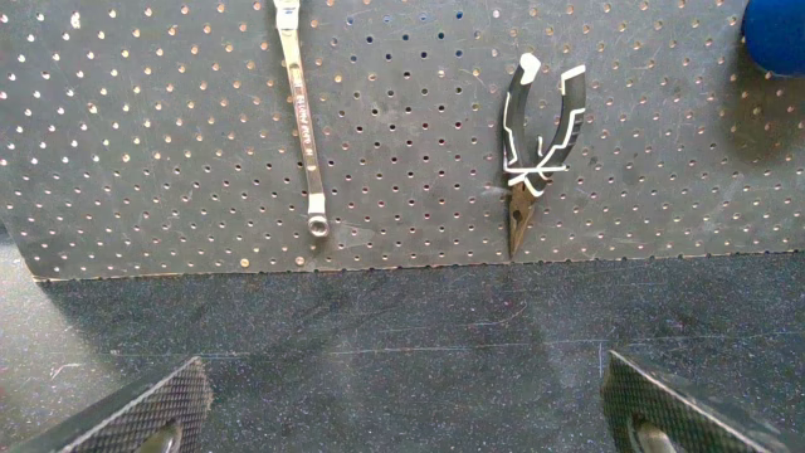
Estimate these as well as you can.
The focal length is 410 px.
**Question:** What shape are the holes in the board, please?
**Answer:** The holes are round.

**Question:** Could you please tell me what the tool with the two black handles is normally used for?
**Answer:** It is normally used for gripping, bending or holding small things.

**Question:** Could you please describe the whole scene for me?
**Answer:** Two hand tools hang against a grey perforated board that stands behind a dark, speckled, scratched surface. A blue object is partly visible at the upper right, and two textured gripper fingers reach in from the bottom corners.

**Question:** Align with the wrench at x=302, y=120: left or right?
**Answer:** Aligning the TCP with the wrench at x=302, y=120 requires a shift to the left.

